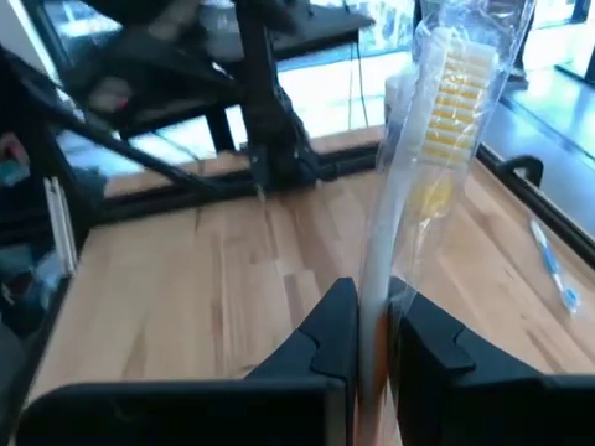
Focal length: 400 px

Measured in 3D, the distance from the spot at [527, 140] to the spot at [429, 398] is 2.717 meters.
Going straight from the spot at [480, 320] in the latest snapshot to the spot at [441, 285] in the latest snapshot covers 0.068 meters.
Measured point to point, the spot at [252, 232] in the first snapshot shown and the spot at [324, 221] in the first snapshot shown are 0.119 meters apart.
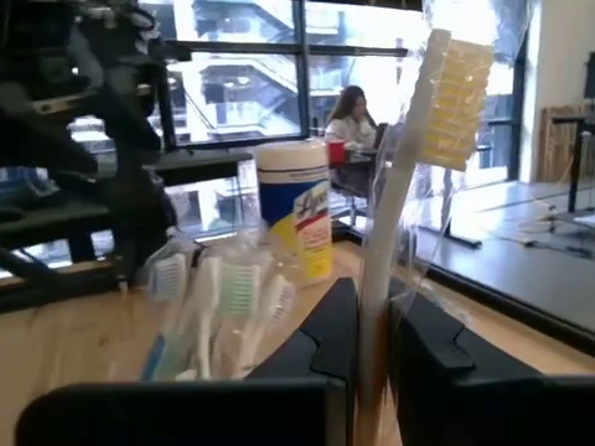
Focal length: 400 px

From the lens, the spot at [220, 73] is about 3.471 meters away.
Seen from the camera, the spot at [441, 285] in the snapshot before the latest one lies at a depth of 0.520 meters.
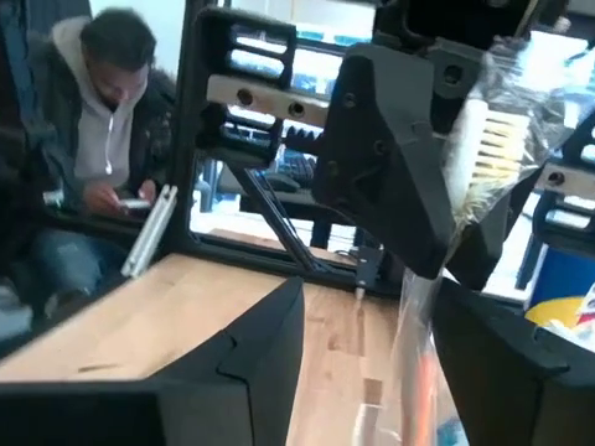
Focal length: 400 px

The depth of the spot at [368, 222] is 0.129 meters.
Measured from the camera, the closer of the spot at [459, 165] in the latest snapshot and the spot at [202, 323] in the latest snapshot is the spot at [459, 165] in the latest snapshot.
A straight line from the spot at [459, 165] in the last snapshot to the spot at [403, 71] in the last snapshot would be 0.040 meters long.
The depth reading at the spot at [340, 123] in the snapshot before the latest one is 3.150 meters.
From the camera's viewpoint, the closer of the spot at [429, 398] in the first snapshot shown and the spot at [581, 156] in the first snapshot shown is the spot at [429, 398] in the first snapshot shown.
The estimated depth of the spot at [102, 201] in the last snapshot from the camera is 0.759 meters.
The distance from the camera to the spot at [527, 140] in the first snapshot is 2.334 meters.
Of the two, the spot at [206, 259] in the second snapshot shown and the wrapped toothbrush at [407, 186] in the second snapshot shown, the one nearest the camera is the wrapped toothbrush at [407, 186] in the second snapshot shown.
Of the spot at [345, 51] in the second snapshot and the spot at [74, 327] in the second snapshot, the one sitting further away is the spot at [345, 51] in the second snapshot.
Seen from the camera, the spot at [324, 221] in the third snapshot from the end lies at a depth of 0.662 meters.
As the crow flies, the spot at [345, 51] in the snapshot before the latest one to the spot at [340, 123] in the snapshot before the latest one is 1.078 meters.
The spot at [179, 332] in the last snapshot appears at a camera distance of 0.447 meters.
